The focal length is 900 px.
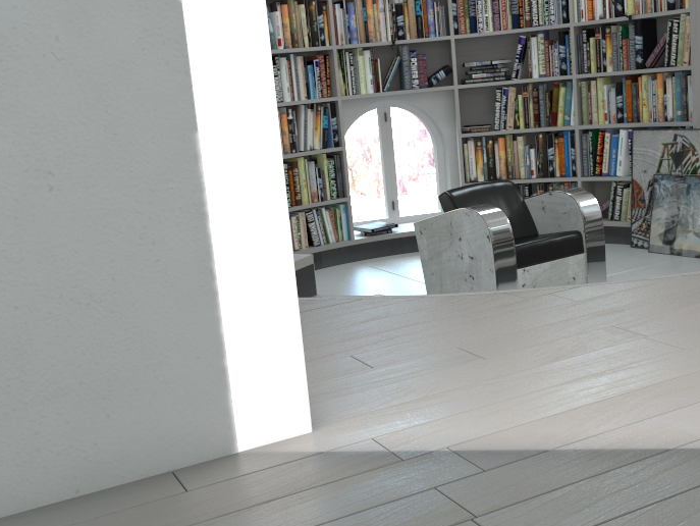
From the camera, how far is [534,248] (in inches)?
193

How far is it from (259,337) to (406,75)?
17.9ft

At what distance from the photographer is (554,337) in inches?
91.6

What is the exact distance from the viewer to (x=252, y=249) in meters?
1.75

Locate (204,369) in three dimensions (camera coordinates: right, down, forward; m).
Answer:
(-0.28, 0.20, 1.74)

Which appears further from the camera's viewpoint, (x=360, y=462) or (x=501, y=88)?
(x=501, y=88)

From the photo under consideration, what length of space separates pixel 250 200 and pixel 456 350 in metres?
0.81

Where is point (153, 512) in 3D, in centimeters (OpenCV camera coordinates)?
(-34, 43, 158)

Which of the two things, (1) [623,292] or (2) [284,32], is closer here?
(1) [623,292]

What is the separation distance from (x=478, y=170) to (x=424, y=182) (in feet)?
90.7

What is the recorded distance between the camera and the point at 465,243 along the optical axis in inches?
194

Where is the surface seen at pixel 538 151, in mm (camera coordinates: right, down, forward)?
(1468, -869, 6986)

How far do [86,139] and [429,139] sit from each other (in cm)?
3332

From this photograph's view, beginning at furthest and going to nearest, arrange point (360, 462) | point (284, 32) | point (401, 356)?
point (284, 32) > point (401, 356) > point (360, 462)

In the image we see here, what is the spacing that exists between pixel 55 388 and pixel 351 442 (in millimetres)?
566

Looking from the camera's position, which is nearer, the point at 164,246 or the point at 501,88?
the point at 164,246

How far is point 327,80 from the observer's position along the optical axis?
684cm

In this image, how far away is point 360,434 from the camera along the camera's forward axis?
1.82 metres

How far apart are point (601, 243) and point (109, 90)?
4008 millimetres

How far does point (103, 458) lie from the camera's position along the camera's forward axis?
5.52ft

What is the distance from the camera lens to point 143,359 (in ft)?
5.53

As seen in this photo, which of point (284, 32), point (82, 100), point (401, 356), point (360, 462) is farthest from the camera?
point (284, 32)

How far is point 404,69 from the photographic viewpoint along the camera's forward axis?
695cm
